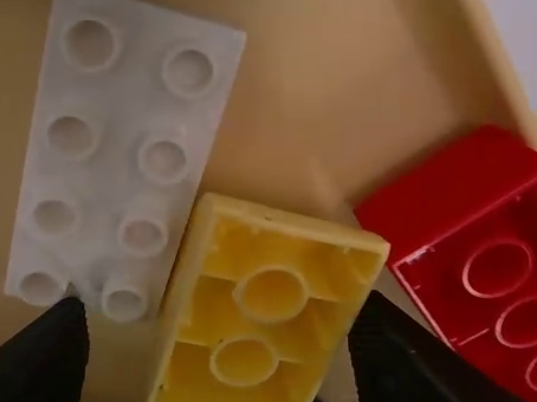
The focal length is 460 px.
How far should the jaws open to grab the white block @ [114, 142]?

0.031 m

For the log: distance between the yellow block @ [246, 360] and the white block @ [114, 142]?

0.047 m

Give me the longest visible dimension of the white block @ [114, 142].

0.056 m

